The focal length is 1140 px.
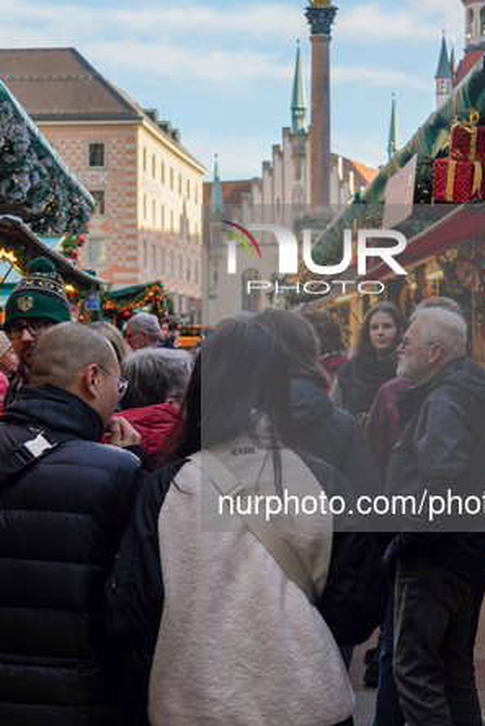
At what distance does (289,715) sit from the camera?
7.75 ft

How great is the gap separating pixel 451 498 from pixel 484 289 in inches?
137

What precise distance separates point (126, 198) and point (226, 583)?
53987 millimetres

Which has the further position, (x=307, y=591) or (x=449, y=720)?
(x=449, y=720)

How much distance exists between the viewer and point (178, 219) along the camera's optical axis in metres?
68.0

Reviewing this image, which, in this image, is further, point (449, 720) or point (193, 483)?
point (449, 720)

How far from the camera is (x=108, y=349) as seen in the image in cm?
278

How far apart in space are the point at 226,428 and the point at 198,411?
0.10m

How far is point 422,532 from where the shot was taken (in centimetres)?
396

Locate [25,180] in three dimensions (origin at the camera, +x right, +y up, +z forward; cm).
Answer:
(-212, 179, 1103)

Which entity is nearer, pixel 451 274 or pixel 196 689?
pixel 196 689

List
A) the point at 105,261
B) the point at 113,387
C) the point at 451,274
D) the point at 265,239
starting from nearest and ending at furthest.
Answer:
the point at 113,387
the point at 265,239
the point at 451,274
the point at 105,261

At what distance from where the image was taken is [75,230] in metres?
17.0

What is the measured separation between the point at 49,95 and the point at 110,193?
19.8ft

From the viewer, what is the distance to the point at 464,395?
156 inches

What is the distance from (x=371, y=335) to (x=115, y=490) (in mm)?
3069

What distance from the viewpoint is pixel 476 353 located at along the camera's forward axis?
729 centimetres

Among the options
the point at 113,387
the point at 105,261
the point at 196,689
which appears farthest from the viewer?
the point at 105,261

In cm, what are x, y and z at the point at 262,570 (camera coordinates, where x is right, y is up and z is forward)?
(4, -43, 237)

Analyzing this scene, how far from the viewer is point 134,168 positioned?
182 feet

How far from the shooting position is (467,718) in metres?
4.19

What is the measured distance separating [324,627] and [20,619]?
2.24 feet

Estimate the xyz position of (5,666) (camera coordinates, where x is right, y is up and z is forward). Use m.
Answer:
(-0.53, -0.69, 2.55)
